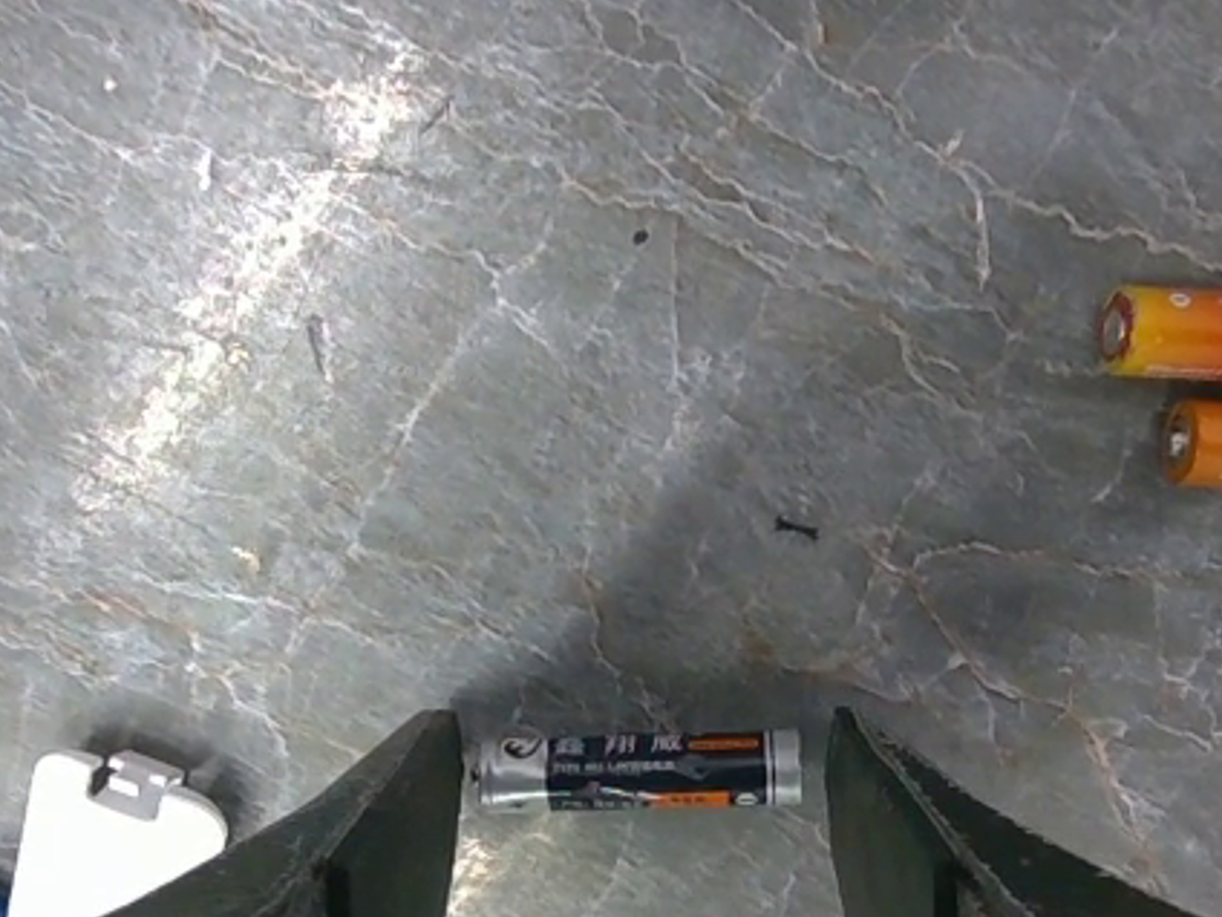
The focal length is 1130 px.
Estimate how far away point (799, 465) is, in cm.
14.3
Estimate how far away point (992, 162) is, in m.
0.132
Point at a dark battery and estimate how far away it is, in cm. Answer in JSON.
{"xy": [753, 765], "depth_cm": 14.5}
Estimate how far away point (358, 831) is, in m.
0.102
